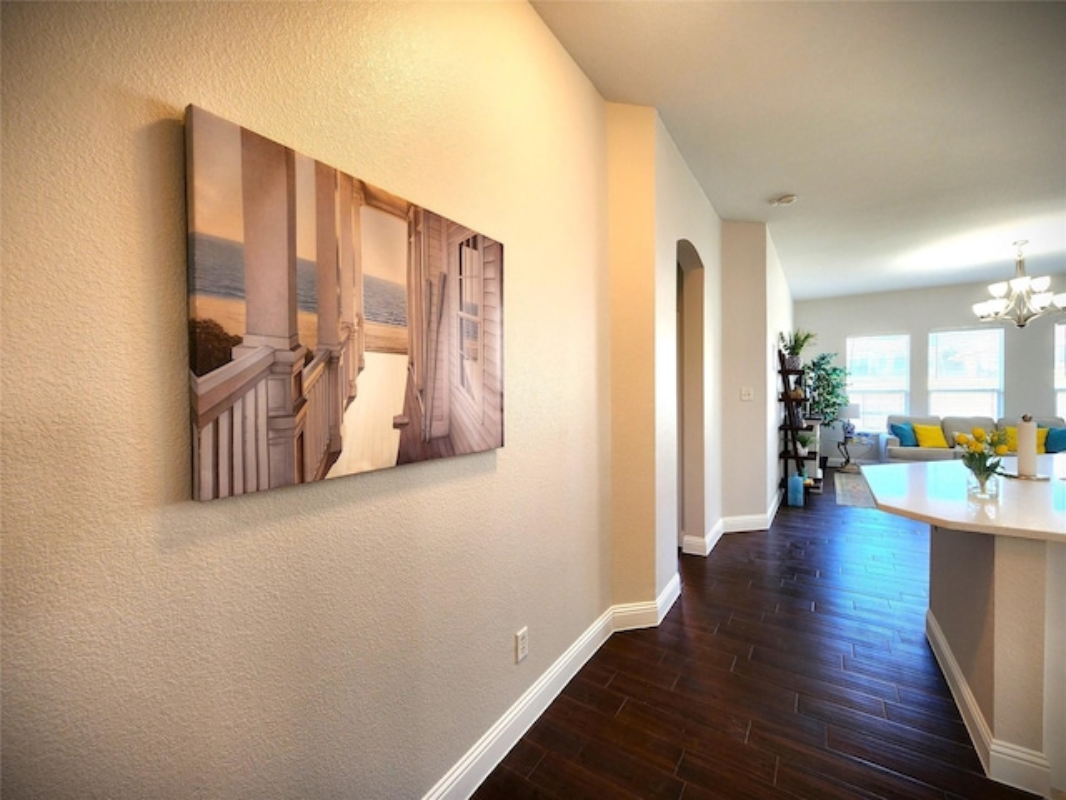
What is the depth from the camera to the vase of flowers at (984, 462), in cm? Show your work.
Edges: (981, 427), (981, 496)
True span parallel to the image plane ≈ 27.7 cm
Span in pixels = 496 − 427 = 69 px
Focal length ≈ 450 px
Distance = focal length × true span ÷ span in pixels = 450 × 27.7 ÷ 69 = 180.7 cm
